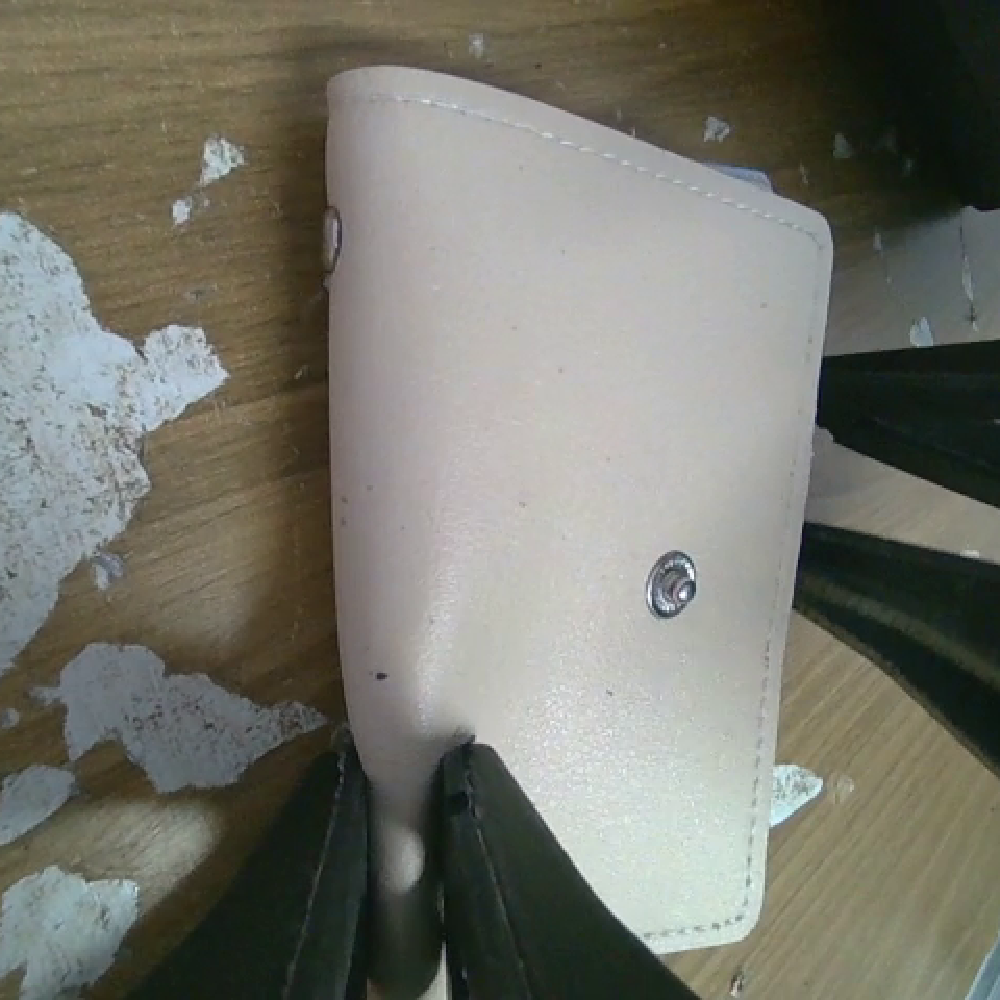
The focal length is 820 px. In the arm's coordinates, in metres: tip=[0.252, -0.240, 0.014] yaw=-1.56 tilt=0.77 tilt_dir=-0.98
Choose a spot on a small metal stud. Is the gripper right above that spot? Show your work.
Small metal stud: pixel (673, 582)
Going straight down, the gripper lands at: (405, 801)
Offset right in the picture ~ 0.033 m
Offset up in the picture ~ 0.024 m
Picture right, in the arm's axes = (cos(yaw), sin(yaw)) = (cos(-1.56), sin(-1.56)) = (0.011, -1.000)
Picture up, in the arm's axes = (-sin(yaw), cos(yaw)) = (1.000, 0.011)
Move = offset right * picture right + offset up * picture up = 0.033 * (0.011, -1.000) + 0.024 * (1.000, 0.011) = (0.024, -0.033) m
New position = tip + move = (0.252, -0.240) + (0.024, -0.033) = (0.276, -0.273) m
Distance to move = sqrt(0.024**2 + (-0.033)**2) = 0.041 m
Lined up (within 0.02 m)? 0.041 >= 0.02, so no
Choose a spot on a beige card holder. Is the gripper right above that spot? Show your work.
Beige card holder: pixel (576, 332)
Going straight down, the gripper lands at: (405, 801)
Offset right in the picture ~ 0.016 m
Offset up in the picture ~ 0.054 m
Picture right, in the arm's axes = (cos(yaw), sin(yaw)) = (cos(-1.56), sin(-1.56)) = (0.011, -1.000)
Picture up, in the arm's axes = (-sin(yaw), cos(yaw)) = (1.000, 0.011)
Move = offset right * picture right + offset up * picture up = 0.016 * (0.011, -1.000) + 0.054 * (1.000, 0.011) = (0.054, -0.015) m
New position = tip + move = (0.252, -0.240) + (0.054, -0.015) = (0.306, -0.255) m
Distance to move = sqrt(0.054**2 + (-0.015)**2) = 0.056 m
Lined up (within 0.02 m)? 0.056 >= 0.02, so no
